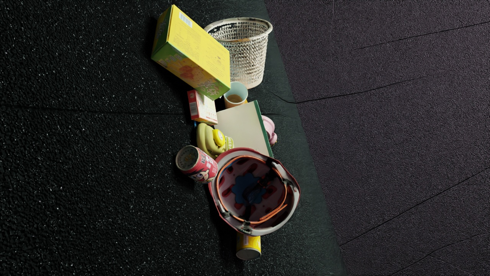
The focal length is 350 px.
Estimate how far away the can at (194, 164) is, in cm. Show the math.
Edges: (178, 152), (215, 176)
Actual size ≈ 10.3 cm
Apparent size = √((215 − 178)² + (176 − 152)²) = 44 px
Depth = focal length × actual size ÷ apparent size = 350 × 10.3 ÷ 44 = 81.9 cm
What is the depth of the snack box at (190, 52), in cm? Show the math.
Edges: (156, 26), (229, 88)
Actual size ≈ 24.7 cm
Apparent size = √((229 − 156)² + (88 − 26)²) = 96 px
Depth = focal length × actual size ÷ apparent size = 350 × 24.7 ÷ 96 = 90.1 cm
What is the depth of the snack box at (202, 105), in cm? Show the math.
Edges: (196, 90), (196, 121)
Actual size ≈ 8.6 cm
Apparent size = 121 − 90 = 31 px
Depth = focal length × actual size ÷ apparent size = 350 × 8.6 ÷ 31 = 97.1 cm
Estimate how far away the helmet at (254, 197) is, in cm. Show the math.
Edges: (209, 191), (300, 191)
Actual size ≈ 24.6 cm
Apparent size = 300 − 209 = 91 px
Depth = focal length × actual size ÷ apparent size = 350 × 24.6 ÷ 91 = 94.6 cm
